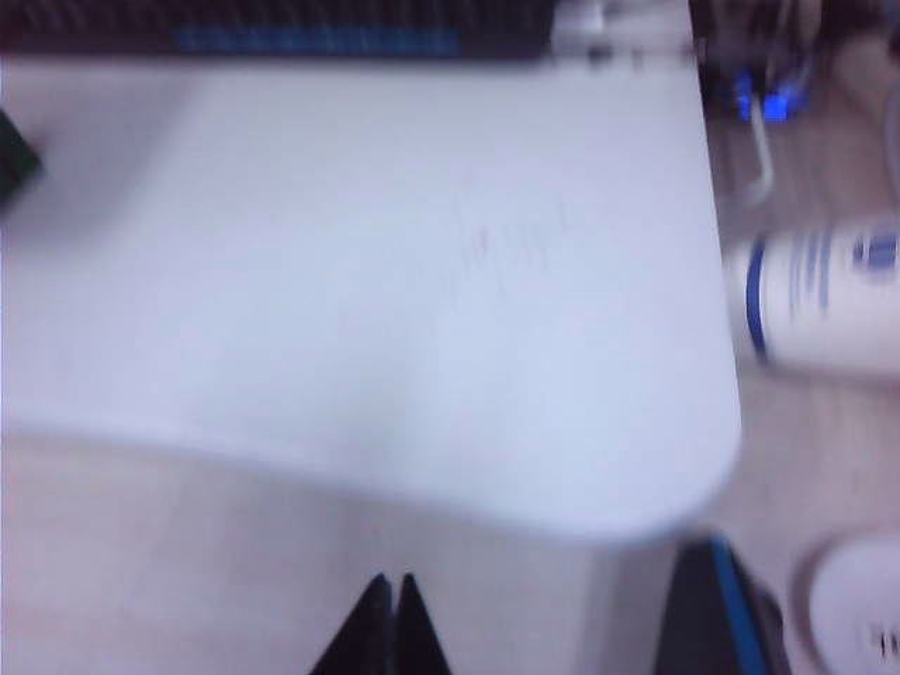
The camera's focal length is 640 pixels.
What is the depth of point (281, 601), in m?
0.248
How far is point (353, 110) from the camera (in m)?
0.363
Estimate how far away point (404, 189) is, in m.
0.316
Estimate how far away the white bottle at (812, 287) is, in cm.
26.0
